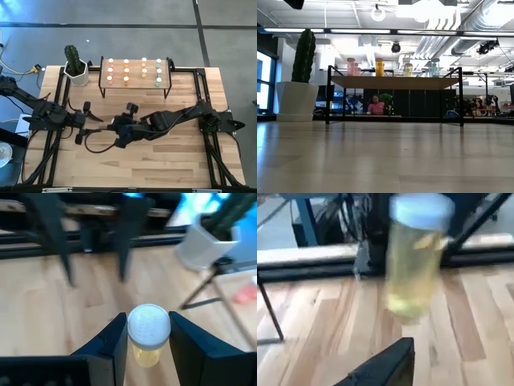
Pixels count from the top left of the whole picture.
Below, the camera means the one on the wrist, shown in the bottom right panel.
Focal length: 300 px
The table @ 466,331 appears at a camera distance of 501 mm.
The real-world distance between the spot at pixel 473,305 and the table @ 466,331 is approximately 81 mm.
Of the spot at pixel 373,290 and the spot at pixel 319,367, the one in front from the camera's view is the spot at pixel 319,367.
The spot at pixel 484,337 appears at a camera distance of 480 mm.
